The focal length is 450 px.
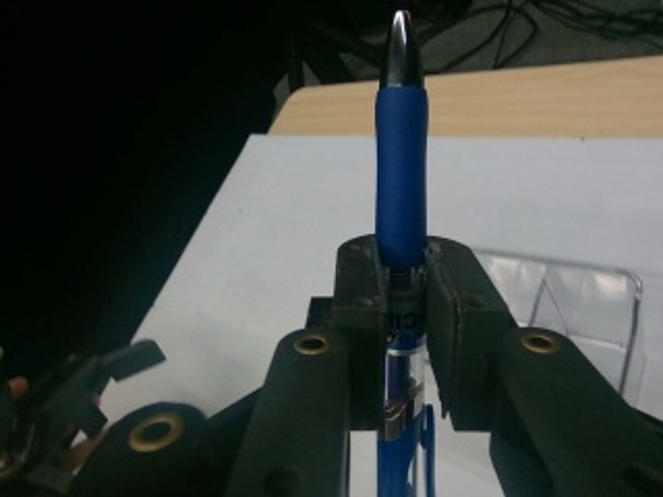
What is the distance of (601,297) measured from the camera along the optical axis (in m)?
0.268

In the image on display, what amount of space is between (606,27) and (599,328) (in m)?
1.232

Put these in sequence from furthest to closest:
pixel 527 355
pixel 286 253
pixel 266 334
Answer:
pixel 286 253
pixel 266 334
pixel 527 355

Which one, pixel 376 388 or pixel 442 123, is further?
pixel 442 123

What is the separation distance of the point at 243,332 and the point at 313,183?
0.549 feet

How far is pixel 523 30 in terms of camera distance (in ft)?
4.309

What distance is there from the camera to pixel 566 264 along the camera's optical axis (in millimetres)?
289

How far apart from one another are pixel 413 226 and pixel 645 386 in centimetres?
22.4

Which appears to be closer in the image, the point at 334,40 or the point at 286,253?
the point at 286,253

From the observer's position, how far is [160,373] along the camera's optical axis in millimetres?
469

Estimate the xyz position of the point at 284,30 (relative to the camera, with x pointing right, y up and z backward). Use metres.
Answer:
(-0.142, 0.678, -1.404)

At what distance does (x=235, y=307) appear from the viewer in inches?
17.87

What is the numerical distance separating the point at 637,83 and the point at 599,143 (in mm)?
79

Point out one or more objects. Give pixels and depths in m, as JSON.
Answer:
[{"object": "pen", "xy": [400, 174], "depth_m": 0.092}, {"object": "organizer", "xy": [589, 311], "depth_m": 0.268}]

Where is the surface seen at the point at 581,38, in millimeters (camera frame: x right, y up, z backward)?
(681, 574, -1176)

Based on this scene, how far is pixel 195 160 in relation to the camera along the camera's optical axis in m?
1.055

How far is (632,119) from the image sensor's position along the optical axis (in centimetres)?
33.2

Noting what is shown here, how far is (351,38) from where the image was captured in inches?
56.01
